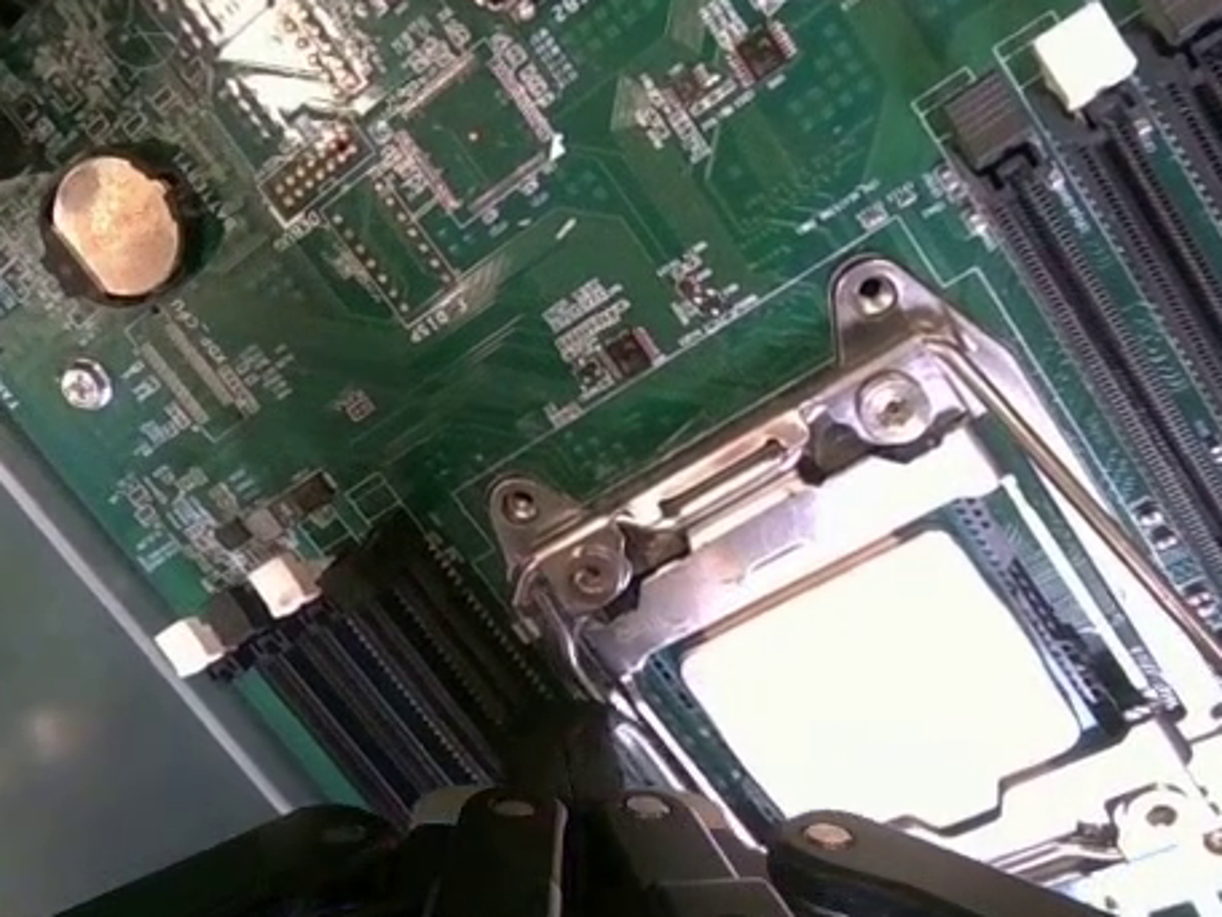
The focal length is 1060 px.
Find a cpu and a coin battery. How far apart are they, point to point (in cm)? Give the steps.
Cpu: at (893, 679), depth ≈ 14.1 cm
Coin battery: at (111, 223), depth ≈ 14.7 cm
Gap in the image plane ≈ 12.4 cm
Depth gap = 14.7 - 14.1 = 0.6 cm
Total distance = sqrt(gap in the image plane^2 + depth gap^2) = sqrt(12.4^2 + 0.6^2) = 12.4 cm
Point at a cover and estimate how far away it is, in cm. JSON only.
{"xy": [682, 516], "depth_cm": 14.1}
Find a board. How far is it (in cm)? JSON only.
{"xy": [414, 127], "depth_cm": 13.8}
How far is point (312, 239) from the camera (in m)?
0.15
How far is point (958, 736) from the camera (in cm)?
14.3
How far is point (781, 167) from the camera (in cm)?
12.9
